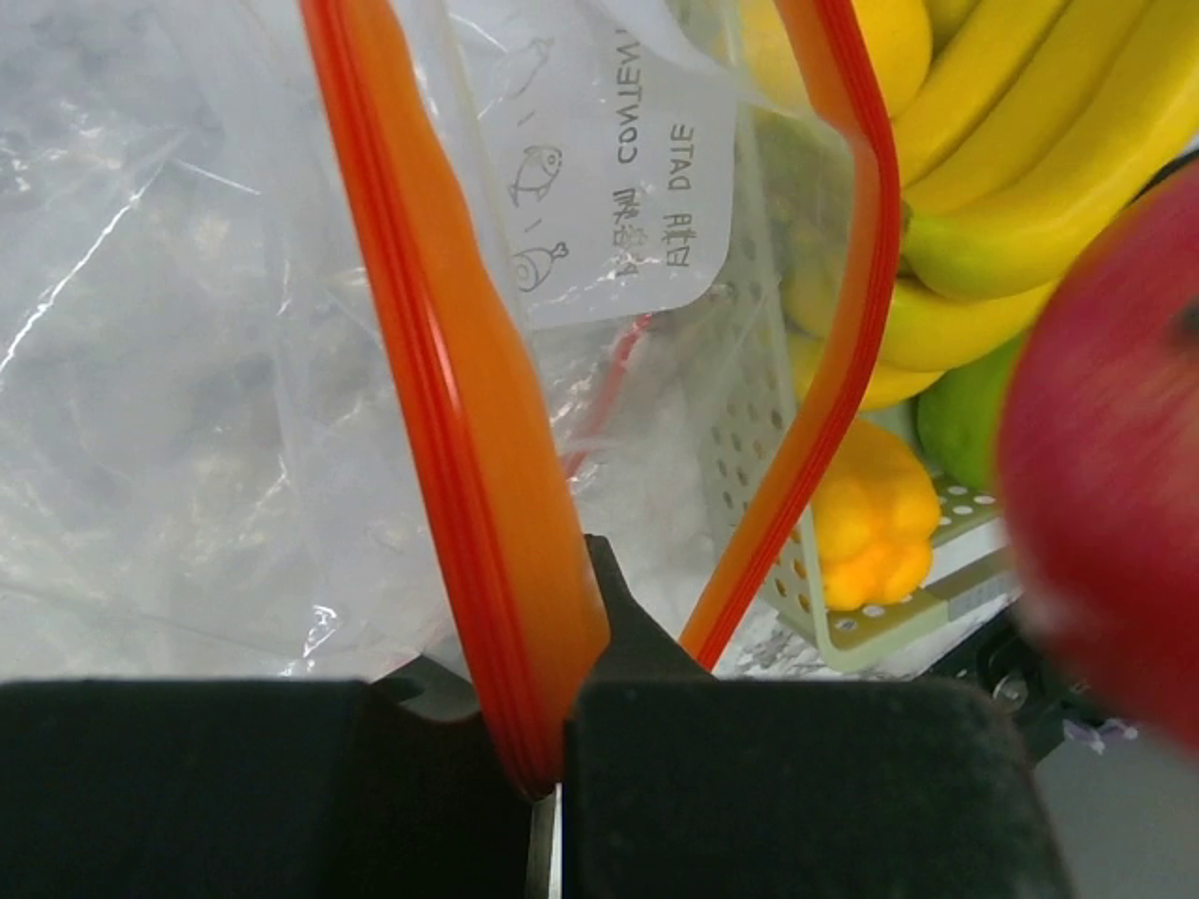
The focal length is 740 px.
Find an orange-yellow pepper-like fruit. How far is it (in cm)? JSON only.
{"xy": [875, 506], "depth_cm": 26.3}
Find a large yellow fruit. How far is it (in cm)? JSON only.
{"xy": [896, 32], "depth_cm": 25.0}
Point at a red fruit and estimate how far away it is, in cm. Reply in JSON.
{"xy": [1096, 459], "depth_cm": 9.1}
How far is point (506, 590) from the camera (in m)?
0.08
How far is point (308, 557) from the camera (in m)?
0.27
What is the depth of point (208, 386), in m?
0.24
